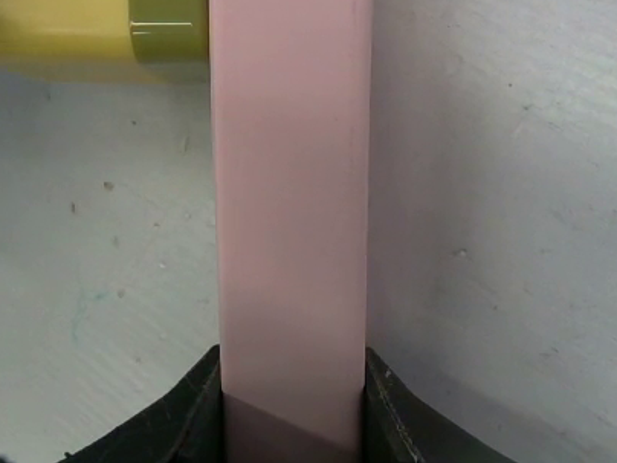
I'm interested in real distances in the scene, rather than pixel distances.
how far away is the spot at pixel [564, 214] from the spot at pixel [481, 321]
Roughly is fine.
1 inch.
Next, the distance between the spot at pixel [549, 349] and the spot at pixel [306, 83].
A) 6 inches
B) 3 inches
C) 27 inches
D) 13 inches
B)
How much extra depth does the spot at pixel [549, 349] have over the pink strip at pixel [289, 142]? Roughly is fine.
1 inch.
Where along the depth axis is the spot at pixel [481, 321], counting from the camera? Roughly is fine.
5 inches.
